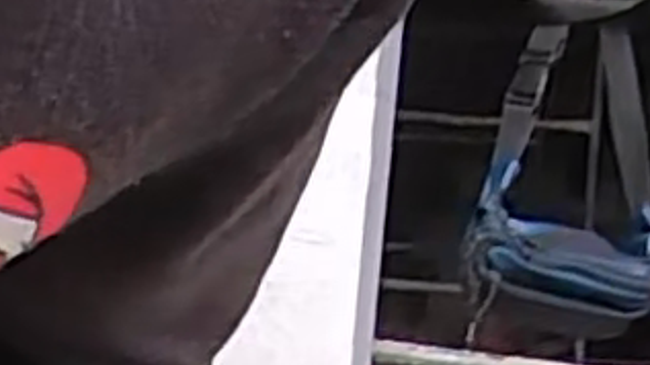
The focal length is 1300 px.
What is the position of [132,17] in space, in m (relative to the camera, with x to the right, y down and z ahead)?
(-0.032, -0.027, 0.222)

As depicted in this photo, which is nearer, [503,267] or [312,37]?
[312,37]

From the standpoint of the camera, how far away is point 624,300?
1324 mm

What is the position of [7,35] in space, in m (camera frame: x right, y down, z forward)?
(-0.049, -0.023, 0.209)

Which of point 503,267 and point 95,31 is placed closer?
point 95,31

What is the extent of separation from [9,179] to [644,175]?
1.201 meters

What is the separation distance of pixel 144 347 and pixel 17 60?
14.0cm

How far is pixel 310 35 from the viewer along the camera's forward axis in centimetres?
25.1

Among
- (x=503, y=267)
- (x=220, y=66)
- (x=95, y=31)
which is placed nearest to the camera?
(x=95, y=31)

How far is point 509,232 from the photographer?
1279mm

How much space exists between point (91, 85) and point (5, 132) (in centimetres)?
1.6

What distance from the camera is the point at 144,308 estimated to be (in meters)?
0.323

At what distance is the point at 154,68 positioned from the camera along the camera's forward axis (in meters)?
0.229

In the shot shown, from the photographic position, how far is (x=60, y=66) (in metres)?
0.216

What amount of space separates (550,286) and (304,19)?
113.6cm

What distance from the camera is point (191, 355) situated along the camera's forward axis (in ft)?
1.168

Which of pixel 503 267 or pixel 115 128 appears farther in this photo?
pixel 503 267

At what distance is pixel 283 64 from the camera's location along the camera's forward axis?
0.827 ft

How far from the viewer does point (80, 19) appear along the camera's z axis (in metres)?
0.216

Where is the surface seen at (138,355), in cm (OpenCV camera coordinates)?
(-4.8, 4.5, 33.9)

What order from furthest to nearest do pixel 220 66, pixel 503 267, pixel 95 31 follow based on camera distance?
1. pixel 503 267
2. pixel 220 66
3. pixel 95 31
